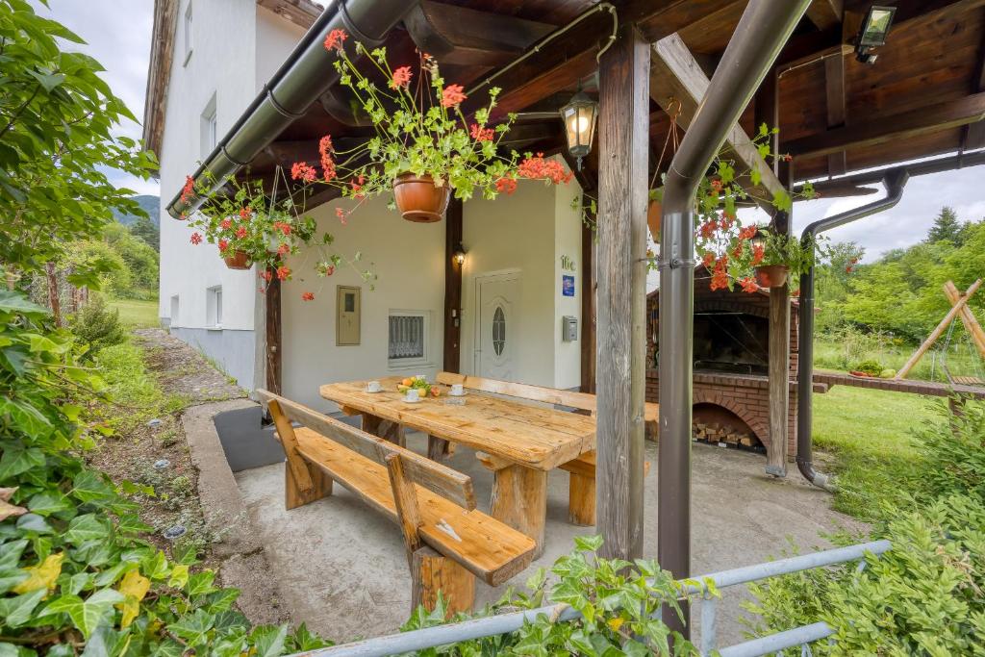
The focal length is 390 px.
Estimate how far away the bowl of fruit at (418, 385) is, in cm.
338.0
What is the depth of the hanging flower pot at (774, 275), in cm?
322.3
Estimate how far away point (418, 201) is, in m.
1.918
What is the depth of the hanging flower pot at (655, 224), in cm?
215.6
